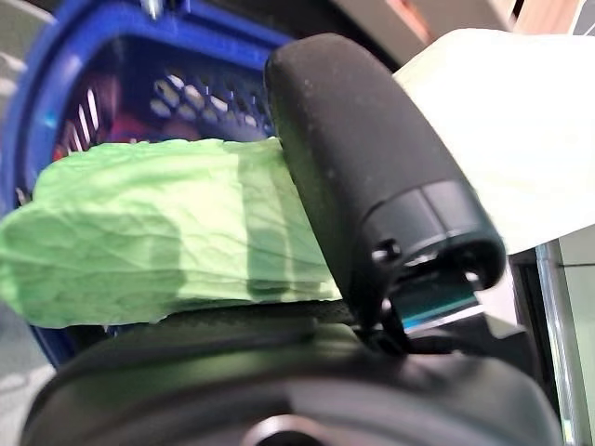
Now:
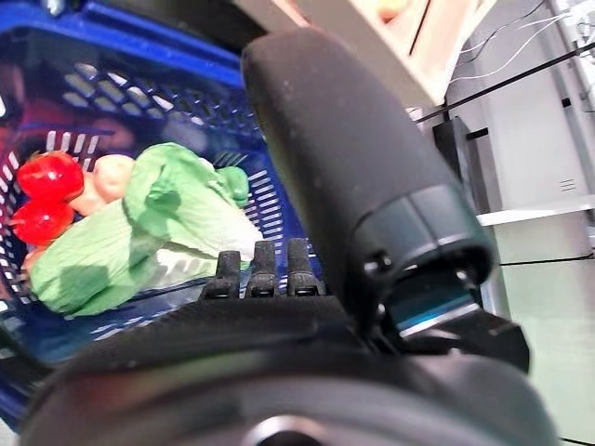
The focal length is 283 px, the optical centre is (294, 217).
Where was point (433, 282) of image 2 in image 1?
on the gripper
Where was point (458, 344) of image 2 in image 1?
on the gripper
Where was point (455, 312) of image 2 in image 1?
on the gripper
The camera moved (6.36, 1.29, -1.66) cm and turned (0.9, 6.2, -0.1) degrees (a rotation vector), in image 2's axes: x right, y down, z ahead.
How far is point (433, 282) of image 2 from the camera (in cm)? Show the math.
In image 1: it moves with the camera, so can't triangulate
Depth: about 5.7 cm
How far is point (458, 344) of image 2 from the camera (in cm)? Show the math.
In image 1: it moves with the camera, so can't triangulate
Depth: about 5.5 cm
